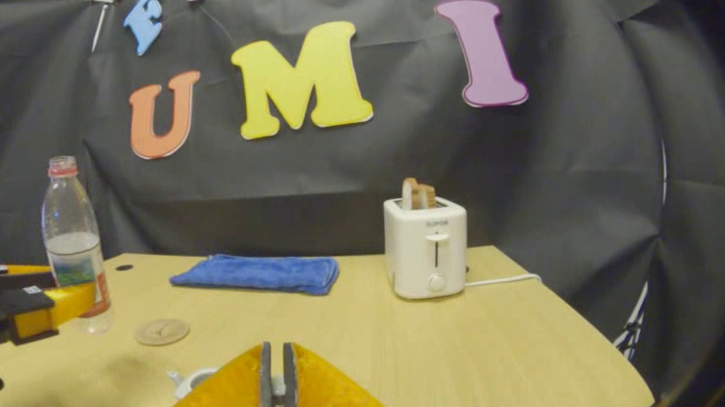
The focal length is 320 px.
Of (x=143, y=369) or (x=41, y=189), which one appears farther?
(x=41, y=189)

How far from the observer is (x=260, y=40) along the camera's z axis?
82.4 cm

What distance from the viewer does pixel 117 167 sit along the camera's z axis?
0.978 metres

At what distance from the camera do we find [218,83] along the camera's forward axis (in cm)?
88.2

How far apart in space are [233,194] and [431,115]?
1.987 ft

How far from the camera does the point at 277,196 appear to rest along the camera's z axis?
86.4 centimetres

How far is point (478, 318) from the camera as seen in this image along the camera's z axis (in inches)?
18.16

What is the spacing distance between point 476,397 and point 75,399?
0.468 meters

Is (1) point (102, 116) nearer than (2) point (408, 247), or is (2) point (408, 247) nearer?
(2) point (408, 247)

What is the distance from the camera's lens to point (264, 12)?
80.6 centimetres

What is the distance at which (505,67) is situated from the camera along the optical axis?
0.666 metres

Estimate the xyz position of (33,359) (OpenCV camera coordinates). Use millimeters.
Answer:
(-486, 273, 232)

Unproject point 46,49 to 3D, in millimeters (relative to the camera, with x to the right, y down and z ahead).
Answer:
(-1071, -727, 609)

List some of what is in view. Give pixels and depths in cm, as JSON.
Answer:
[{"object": "round coaster", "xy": [161, 332], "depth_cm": 40.6}, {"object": "bottle", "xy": [75, 245], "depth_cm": 20.6}]

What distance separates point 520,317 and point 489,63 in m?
0.618

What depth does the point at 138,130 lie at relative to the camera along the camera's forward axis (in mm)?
960

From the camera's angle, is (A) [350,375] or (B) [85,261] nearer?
(B) [85,261]

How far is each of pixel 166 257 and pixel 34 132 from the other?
2.483 feet
